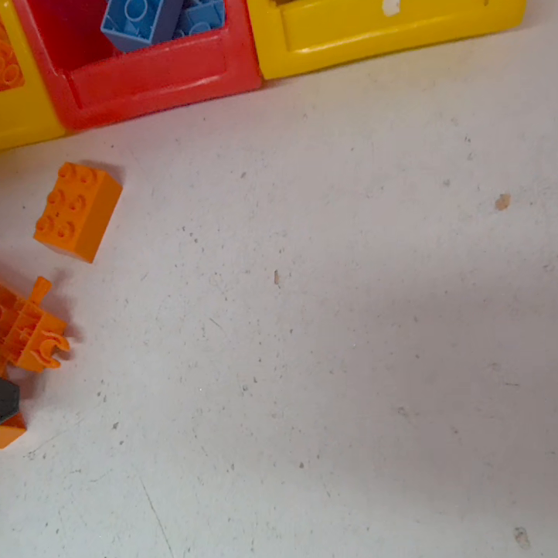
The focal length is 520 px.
Which half, bottom or top, does the red container seen at column 105, row 86 occupy after the frame is given a three-quarter turn anticlockwise?
[a] bottom [b] top
[b]
To fix the centring error on the red container seen at column 105, row 86, should the camera be rotated left or right?
[a] right [b] left
[b]
Scanning sideways across the image, starting from which edge, left or right, would the orange brick seen at column 84, row 196 turn up sooner?
[a] left [b] right
[a]
